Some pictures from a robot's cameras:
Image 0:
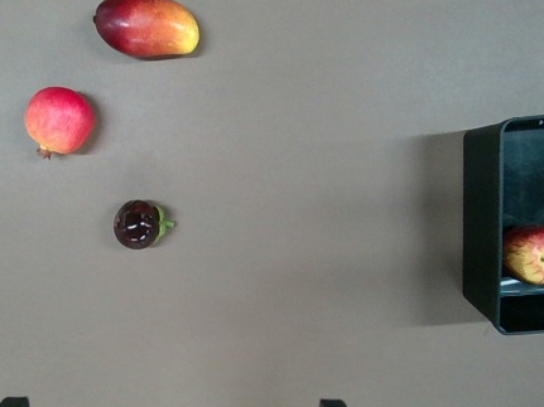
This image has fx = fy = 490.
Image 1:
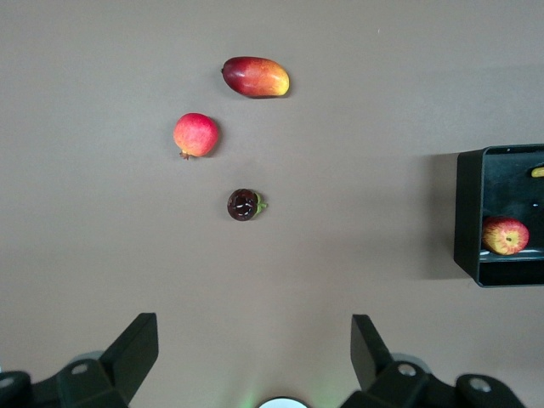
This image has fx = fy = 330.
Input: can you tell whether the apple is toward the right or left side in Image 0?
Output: right
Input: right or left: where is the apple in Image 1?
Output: right
